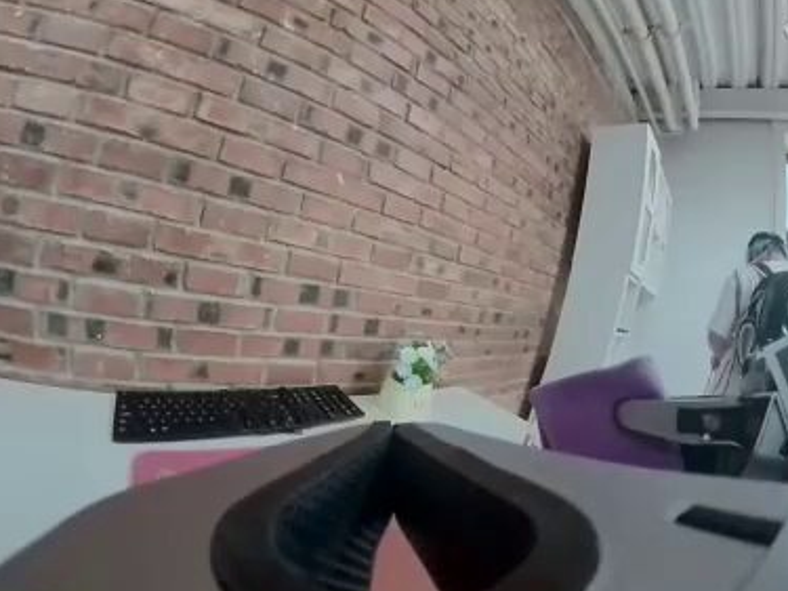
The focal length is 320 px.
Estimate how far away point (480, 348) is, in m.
1.070
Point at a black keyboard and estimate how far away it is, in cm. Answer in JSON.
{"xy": [146, 413], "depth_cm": 39.4}
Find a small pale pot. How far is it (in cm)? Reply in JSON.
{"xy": [402, 406], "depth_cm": 67.0}
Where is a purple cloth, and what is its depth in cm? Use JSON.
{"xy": [574, 411], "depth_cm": 25.0}
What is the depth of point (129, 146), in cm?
40.3
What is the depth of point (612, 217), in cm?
117.5
